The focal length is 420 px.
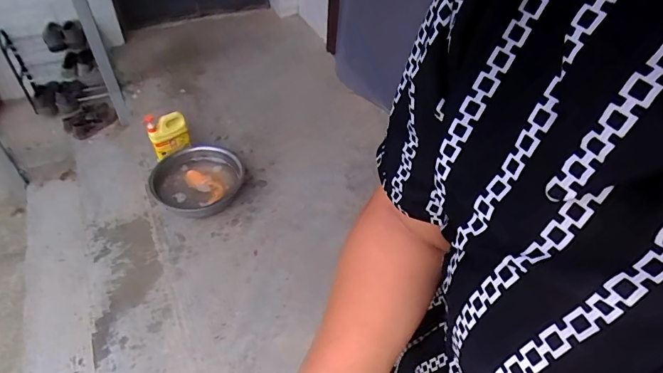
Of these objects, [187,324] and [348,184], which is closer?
[187,324]

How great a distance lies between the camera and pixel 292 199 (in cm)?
158.2

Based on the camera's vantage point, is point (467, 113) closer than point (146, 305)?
Yes

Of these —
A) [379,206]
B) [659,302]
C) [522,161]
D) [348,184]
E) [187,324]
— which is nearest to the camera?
[659,302]

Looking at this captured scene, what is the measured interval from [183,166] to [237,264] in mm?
454

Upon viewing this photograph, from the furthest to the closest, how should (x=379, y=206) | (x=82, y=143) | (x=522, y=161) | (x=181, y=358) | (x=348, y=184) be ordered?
(x=82, y=143) → (x=348, y=184) → (x=181, y=358) → (x=379, y=206) → (x=522, y=161)

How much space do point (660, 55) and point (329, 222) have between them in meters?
1.436

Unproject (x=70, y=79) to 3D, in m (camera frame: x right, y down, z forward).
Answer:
(-1.357, -0.557, 2.203)

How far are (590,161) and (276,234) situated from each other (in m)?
1.373

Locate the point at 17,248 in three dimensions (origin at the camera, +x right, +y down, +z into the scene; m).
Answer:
(-1.717, 0.336, 2.314)

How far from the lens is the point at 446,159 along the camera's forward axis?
213 millimetres

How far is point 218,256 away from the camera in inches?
57.24

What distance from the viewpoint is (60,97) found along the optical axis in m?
2.261

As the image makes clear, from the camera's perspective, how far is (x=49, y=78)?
2.247m

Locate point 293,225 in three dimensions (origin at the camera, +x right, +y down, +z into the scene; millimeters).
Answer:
(-137, 139, 1521)

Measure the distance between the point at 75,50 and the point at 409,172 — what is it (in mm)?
2308

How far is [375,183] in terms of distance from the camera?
171.3cm

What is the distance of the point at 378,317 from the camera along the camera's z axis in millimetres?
336

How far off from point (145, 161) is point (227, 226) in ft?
1.832

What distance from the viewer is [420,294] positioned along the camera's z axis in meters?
0.348

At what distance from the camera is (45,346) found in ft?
5.250

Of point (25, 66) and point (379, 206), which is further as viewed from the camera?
point (25, 66)

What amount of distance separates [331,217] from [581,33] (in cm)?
143.0
